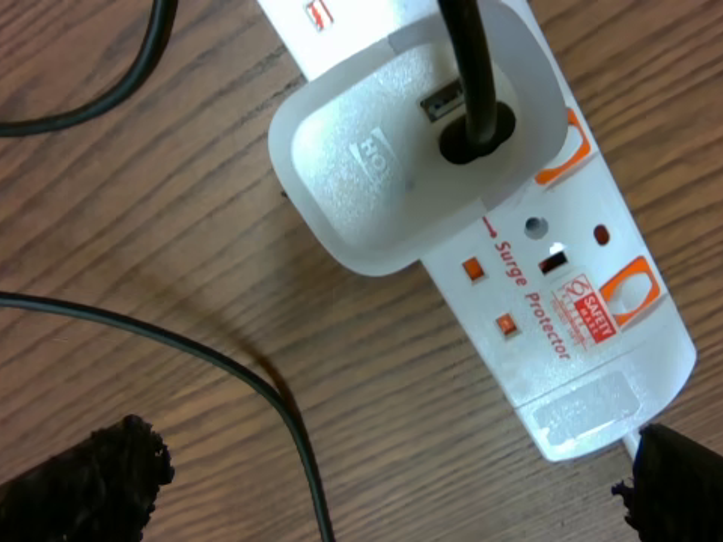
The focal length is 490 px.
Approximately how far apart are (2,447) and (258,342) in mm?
125

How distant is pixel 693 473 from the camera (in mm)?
73

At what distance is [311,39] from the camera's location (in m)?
0.141

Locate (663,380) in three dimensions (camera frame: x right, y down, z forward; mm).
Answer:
(105, 38, 161)

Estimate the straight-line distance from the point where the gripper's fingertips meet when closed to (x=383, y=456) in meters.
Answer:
0.122

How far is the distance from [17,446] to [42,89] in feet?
0.491

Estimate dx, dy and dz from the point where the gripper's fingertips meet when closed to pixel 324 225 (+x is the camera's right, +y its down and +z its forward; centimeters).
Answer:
(-1.7, -4.6, 3.4)

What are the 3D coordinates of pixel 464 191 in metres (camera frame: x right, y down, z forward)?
(0.026, -0.019, 0.118)

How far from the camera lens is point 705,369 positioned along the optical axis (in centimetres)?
18.5

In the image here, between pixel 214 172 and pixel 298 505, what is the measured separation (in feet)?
0.482

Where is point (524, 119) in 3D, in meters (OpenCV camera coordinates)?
(0.039, -0.036, 0.112)

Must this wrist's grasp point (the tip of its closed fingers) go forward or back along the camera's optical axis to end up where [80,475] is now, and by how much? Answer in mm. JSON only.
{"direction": "back", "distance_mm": 19}

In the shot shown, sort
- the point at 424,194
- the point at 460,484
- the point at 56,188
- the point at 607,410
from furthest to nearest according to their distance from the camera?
1. the point at 460,484
2. the point at 56,188
3. the point at 607,410
4. the point at 424,194

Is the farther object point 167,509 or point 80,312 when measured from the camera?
point 167,509

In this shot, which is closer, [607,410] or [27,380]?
[607,410]

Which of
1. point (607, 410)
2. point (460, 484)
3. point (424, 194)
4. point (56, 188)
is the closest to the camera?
point (424, 194)

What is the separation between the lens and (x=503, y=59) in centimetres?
10.9

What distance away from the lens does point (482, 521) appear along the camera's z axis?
0.214 metres

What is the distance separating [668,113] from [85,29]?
201 millimetres

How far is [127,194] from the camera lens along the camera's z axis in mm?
184

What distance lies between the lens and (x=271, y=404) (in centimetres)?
20.5

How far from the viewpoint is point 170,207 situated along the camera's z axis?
0.184 m

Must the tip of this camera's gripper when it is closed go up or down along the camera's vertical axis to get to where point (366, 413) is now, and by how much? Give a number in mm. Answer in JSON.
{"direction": "down", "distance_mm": 25}

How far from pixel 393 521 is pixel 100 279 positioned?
0.524ft

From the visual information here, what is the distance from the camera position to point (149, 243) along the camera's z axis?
189mm

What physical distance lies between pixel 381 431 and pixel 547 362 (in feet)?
0.256

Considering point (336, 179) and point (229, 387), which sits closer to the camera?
point (336, 179)
